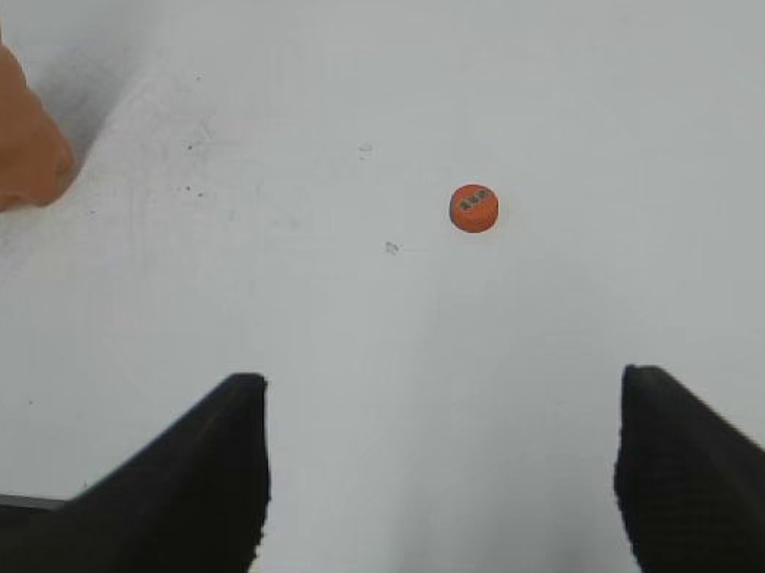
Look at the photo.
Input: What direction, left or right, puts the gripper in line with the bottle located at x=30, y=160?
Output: left
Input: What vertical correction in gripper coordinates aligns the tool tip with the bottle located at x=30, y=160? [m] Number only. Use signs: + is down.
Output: 0.04
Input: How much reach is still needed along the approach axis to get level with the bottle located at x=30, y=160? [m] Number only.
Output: 0.30
